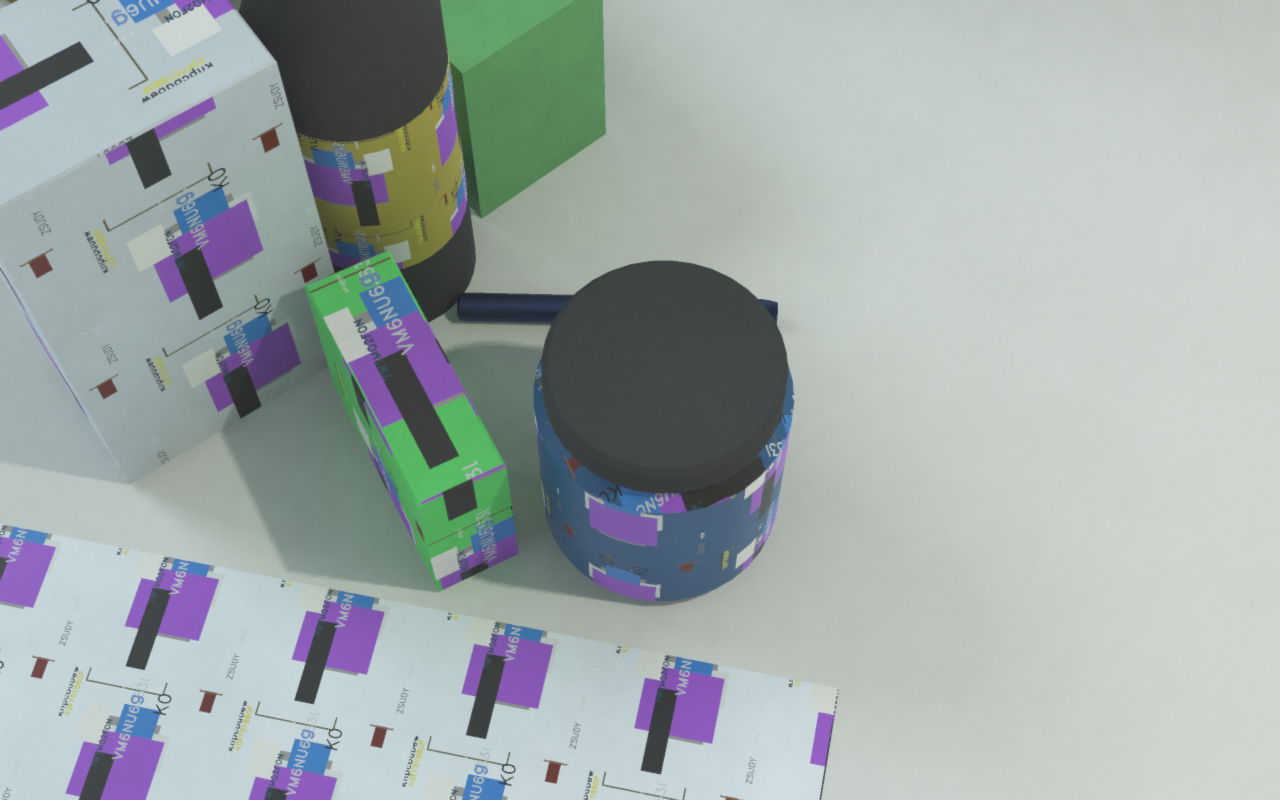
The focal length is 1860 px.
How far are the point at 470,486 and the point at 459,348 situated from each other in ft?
0.355

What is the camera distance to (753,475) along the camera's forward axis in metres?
0.548

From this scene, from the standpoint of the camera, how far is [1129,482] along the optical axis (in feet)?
2.075

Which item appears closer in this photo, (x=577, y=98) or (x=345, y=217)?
(x=345, y=217)

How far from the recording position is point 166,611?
0.610 metres

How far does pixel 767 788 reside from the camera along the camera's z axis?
1.913 ft

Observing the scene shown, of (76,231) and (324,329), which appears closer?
(76,231)

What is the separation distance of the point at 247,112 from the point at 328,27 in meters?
0.033

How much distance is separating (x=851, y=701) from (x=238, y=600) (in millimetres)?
203

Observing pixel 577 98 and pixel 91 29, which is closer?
pixel 91 29

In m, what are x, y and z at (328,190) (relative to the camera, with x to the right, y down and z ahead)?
(-0.098, -0.066, 0.582)

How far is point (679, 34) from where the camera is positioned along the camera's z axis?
720mm

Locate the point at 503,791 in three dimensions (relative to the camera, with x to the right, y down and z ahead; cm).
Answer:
(-4.3, 12.3, 58.2)

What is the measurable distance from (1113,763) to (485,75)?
301 millimetres

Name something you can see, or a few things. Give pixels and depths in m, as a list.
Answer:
- jar (662,428): 0.534 m

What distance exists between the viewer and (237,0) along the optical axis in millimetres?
727

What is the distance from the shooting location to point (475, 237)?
67.7cm

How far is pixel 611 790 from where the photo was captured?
22.94 inches
